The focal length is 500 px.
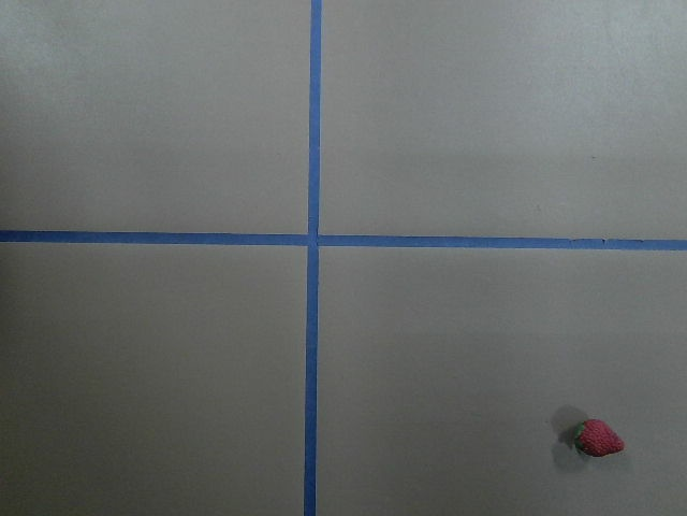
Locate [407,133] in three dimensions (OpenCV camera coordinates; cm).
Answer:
(5.8, -11.7, 45.8)

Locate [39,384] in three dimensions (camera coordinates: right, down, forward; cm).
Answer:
(-25.9, 10.5, 42.3)

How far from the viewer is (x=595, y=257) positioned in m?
0.455

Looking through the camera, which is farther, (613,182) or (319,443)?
(613,182)

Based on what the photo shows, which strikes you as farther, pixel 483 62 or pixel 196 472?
pixel 483 62

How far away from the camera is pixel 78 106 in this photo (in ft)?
1.467

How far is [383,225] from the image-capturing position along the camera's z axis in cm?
44.9

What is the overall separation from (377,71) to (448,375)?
283mm

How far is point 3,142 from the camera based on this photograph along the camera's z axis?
1.447 ft

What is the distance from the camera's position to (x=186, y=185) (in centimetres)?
44.5

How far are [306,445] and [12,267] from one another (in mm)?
297

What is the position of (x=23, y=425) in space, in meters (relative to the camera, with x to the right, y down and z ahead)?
(-0.271, 0.139, 0.420)

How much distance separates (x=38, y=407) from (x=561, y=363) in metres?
0.455

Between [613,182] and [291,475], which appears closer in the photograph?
[291,475]

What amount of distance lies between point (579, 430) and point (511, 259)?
15.5cm

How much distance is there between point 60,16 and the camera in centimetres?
45.4

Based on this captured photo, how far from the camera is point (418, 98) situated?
18.16 inches

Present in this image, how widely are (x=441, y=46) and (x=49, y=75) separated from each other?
1.177 ft

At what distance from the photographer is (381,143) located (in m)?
0.456

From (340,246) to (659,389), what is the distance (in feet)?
1.028

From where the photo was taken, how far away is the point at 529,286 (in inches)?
17.73
